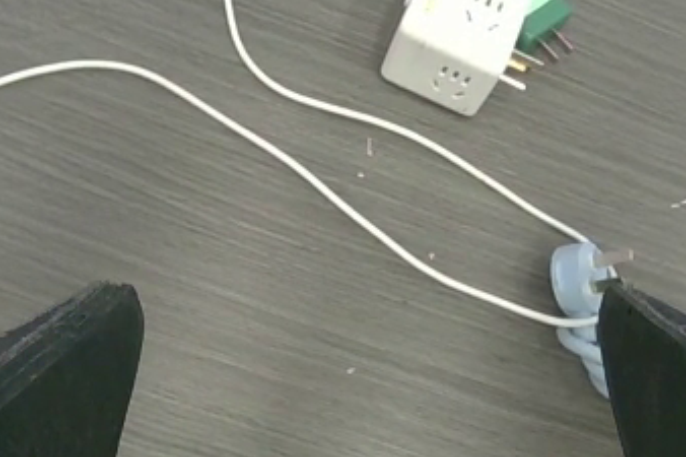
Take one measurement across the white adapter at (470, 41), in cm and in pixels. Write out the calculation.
Real size ~ 5.8 cm
Opposite edges: (404, 11), (511, 60)
Size in the image = sqrt((511 - 404)**2 + (60 - 11)**2) = 118 px
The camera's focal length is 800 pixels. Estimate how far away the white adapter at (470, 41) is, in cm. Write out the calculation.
Depth = focal length * real size / size in the image = 800 * 5.8 / 118 = 39.3 cm
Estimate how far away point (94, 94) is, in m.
0.40
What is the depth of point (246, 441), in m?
0.35
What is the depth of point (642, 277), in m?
0.43
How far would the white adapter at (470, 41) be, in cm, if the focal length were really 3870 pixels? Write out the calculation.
Depth = focal length * real size / size in the image = 3870 * 5.8 / 118 = 190.2 cm
